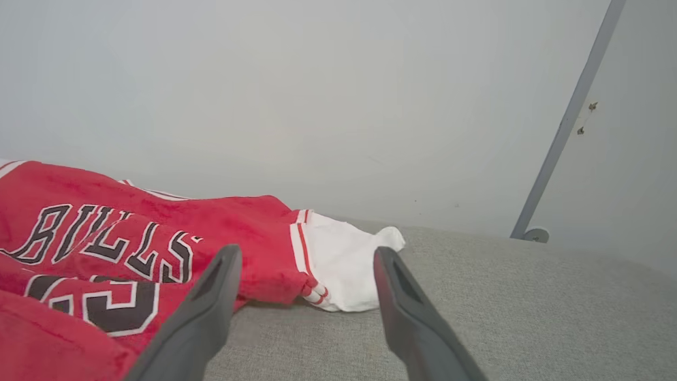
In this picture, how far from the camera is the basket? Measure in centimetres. No basket in view, so I can't say.
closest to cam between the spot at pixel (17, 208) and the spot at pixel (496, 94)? The spot at pixel (17, 208) is nearer.
